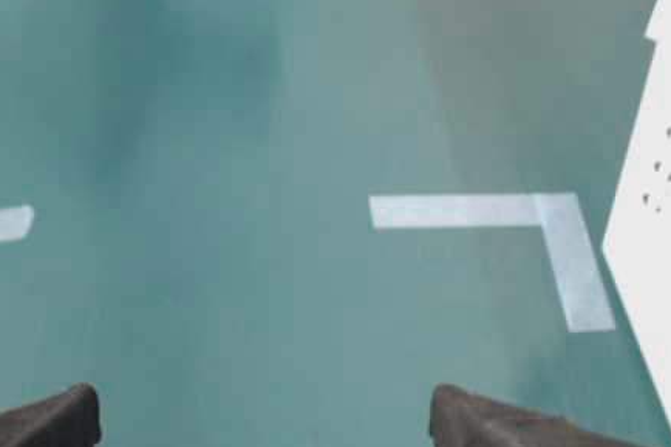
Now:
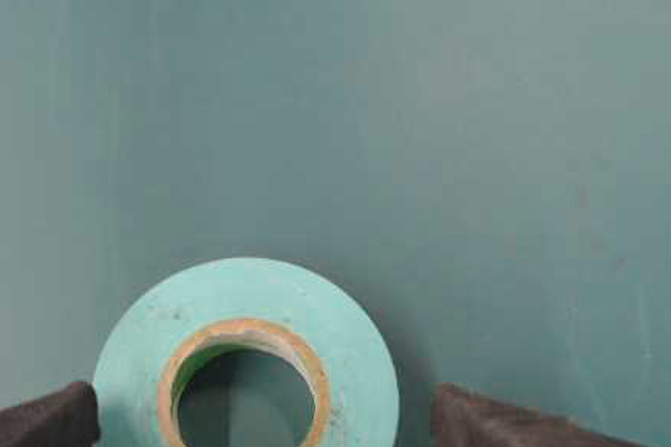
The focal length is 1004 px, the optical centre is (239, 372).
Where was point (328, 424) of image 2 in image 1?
out of view
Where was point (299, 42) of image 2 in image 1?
[167, 355]
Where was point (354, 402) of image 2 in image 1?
out of view
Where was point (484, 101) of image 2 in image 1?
[265, 385]
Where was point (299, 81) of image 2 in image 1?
[166, 374]
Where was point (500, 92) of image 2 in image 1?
[274, 380]
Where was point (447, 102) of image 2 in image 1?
[246, 386]
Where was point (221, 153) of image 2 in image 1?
[122, 411]
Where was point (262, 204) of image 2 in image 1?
[143, 437]
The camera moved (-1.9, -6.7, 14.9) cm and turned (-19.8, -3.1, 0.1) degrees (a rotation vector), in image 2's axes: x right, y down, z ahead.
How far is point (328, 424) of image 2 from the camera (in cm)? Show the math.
Match in image 1: out of view, so can't triangulate
Depth by eye ≈ 17.1 cm
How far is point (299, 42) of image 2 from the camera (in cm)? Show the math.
Match in image 1: (167, 355)
Lens distortion: small
With the camera's turn undone = (167, 355) rotated by (19.8, 3.1, -0.1) degrees = (219, -8)
Disparity in x = 219 - 299 = -80 px
Pixels from centre = 219 - 239 = -20 px
Depth = (focal length · move right - pixels from centre · move ahead) / disparity = (1004 · (-1.9) - (-20) · 14.9) / (-80) = (-1907.6 - (-298)) / (-80) = -1609.6 / (-80) = 20.1 cm
